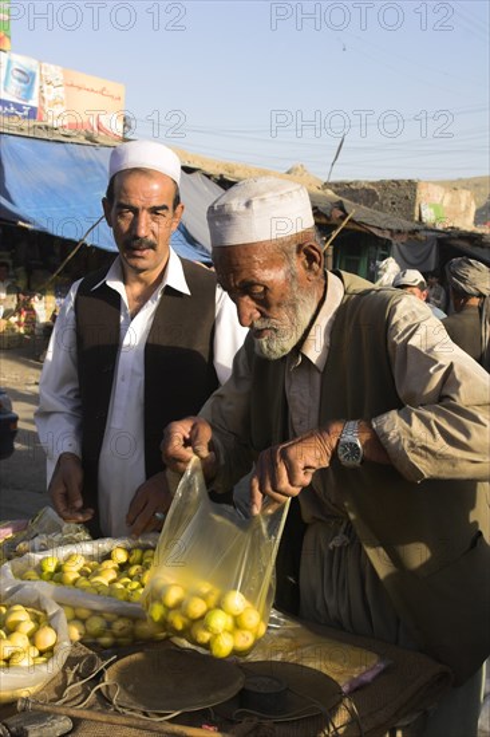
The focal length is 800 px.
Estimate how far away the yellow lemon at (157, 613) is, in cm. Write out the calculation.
Endpoints: (157, 601), (157, 623)
Physical span ≈ 5.1 cm
Span in pixels = 623 − 601 = 22 px
Depth = focal length × physical span / span in pixels = 800 × 5.1 / 22 = 185.5 cm
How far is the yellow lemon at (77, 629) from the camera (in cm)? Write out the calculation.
Endpoints: (76, 620), (76, 642)
Physical span ≈ 5.6 cm
Span in pixels = 642 − 620 = 22 px
Depth = focal length × physical span / span in pixels = 800 × 5.6 / 22 = 203.6 cm
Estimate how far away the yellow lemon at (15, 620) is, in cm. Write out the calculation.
Endpoints: (15, 605), (15, 631)
Physical span ≈ 6.3 cm
Span in pixels = 631 − 605 = 26 px
Depth = focal length × physical span / span in pixels = 800 × 6.3 / 26 = 193.8 cm
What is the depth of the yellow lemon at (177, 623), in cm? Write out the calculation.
Endpoints: (177, 610), (177, 633)
Physical span ≈ 5.2 cm
Span in pixels = 633 − 610 = 23 px
Depth = focal length × physical span / span in pixels = 800 × 5.2 / 23 = 180.9 cm
